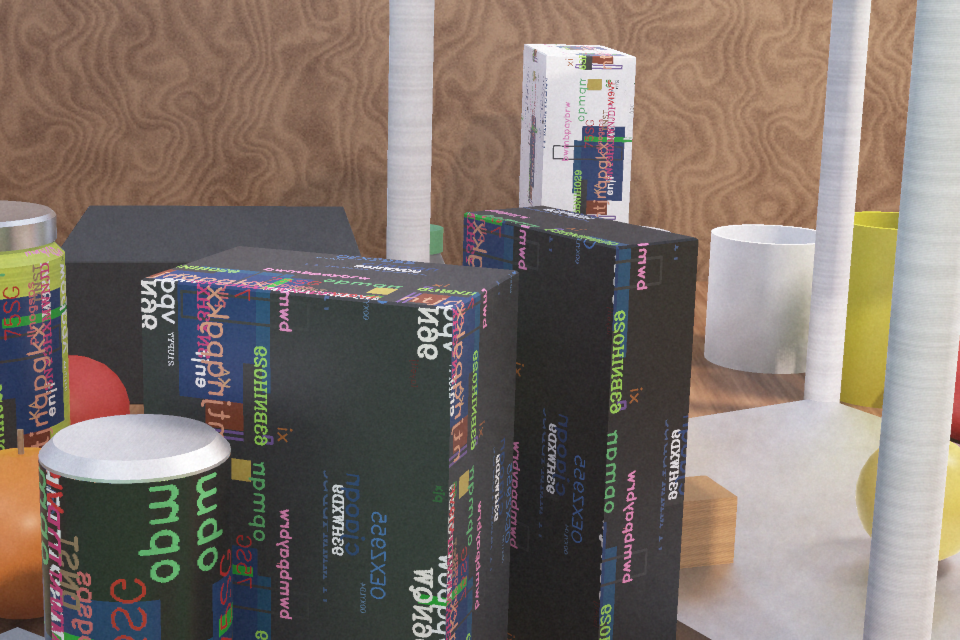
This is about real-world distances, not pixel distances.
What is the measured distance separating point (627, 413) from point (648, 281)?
48 millimetres

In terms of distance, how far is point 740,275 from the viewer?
1066mm

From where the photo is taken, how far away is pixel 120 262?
93.6cm

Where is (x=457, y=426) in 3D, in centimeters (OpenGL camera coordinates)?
(-0.7, -3.1, -45.9)

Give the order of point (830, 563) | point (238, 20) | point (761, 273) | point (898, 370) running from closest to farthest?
point (898, 370) < point (830, 563) < point (761, 273) < point (238, 20)

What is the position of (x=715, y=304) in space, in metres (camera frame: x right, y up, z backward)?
(0.164, 0.011, -1.088)

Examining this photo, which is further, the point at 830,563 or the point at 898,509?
the point at 830,563

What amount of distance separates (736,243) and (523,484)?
0.506 meters

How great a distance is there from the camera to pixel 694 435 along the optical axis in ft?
2.896

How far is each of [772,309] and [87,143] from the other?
2.075ft

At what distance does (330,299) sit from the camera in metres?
0.456

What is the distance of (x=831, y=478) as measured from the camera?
0.813 m

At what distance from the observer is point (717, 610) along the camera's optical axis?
0.640 m

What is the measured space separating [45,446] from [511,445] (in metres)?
0.153

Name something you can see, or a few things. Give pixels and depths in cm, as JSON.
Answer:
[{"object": "mug", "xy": [759, 298], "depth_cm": 106.2}]

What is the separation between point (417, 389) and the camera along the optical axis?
0.453 metres

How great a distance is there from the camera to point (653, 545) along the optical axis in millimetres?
579
